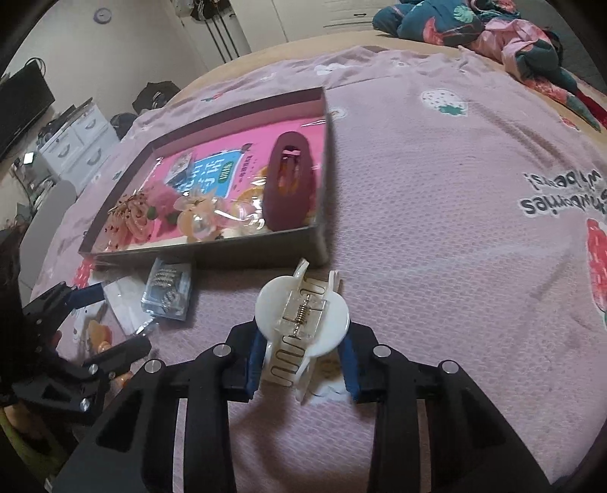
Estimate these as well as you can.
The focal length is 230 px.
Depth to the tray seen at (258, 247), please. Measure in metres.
Close to 0.133 m.
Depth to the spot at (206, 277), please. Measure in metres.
Close to 0.164 m.
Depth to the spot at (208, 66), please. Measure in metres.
Close to 2.300 m.
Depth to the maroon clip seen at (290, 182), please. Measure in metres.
Close to 0.164 m.
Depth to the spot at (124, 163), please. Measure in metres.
Close to 0.389 m.
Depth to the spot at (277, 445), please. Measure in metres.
Close to 0.087 m.
